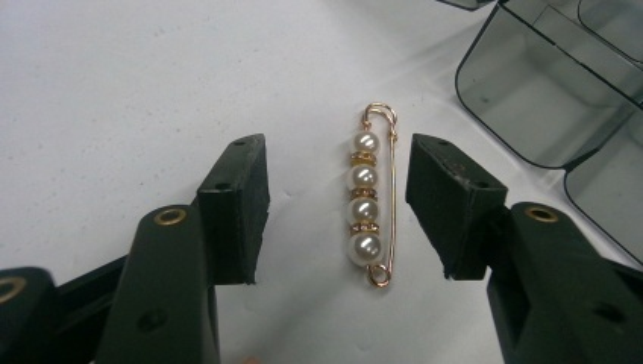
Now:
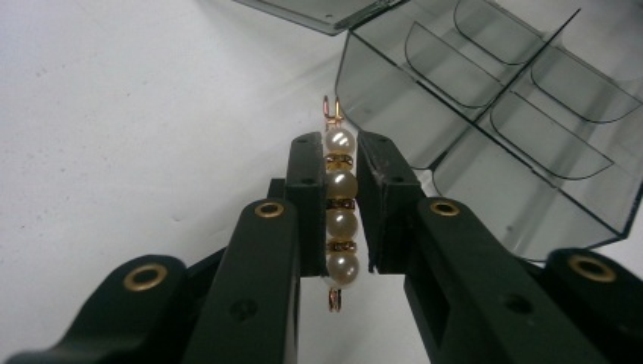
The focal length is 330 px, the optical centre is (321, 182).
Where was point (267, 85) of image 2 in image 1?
[378, 63]
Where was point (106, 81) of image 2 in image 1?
[219, 46]
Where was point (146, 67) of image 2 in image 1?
[257, 35]
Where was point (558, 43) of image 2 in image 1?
out of view
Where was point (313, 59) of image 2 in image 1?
[425, 41]
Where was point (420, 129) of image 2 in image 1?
[544, 125]
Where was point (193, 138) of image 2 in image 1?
[304, 111]
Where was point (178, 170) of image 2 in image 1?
[290, 142]
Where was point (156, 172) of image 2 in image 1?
[269, 142]
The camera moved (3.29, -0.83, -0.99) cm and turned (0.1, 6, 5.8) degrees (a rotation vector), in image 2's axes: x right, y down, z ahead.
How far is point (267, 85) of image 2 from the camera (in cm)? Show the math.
In image 1: (378, 63)
Lens distortion: small
Without the rotation = (378, 63) rotated by (-0.1, -6, -5.8) degrees = (331, 62)
Disparity in x = 331 − 267 = 64 px
Pixels from centre = 331 − 321 = 10 px
Depth = (focal length × move right − pixels from centre × move ahead) ÷ disparity = (330 × 3.29 − 10 × (-0.99)) ÷ 64 = (1085.7 − (-9.9)) ÷ 64 = 1095.6 ÷ 64 = 17.1 cm
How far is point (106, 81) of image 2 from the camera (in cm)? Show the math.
In image 1: (219, 46)
Lens distortion: small
Without the rotation = (219, 46) rotated by (-0.1, -6, -5.8) degrees = (166, 54)
Disparity in x = 166 − 106 = 60 px
Pixels from centre = 166 − 321 = -155 px
Depth = (focal length × move right − pixels from centre × move ahead) ÷ disparity = (330 × 3.29 − (-155) × (-0.99)) ÷ 60 = (1085.7 − 153.45) ÷ 60 = 932.25 ÷ 60 = 15.5 cm
